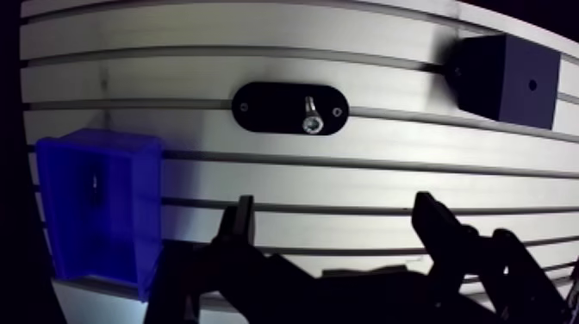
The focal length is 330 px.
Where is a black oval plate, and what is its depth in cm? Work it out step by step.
Pixel: (258, 108)
Edge pixels: (231, 105), (348, 111)
Size in the image = sqrt((348 - 231)^2 + (111 - 105)^2) = 117 px
Physical size: about 10.5 cm
Depth = focal length * physical size / size in the image = 330 * 10.5 / 117 = 29.6 cm
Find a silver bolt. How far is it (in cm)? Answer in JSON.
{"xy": [308, 116], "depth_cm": 24.6}
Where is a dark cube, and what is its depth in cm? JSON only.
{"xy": [500, 77], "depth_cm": 22.1}
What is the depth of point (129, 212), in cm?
33.4
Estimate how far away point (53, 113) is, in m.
0.300
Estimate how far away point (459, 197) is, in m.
0.324
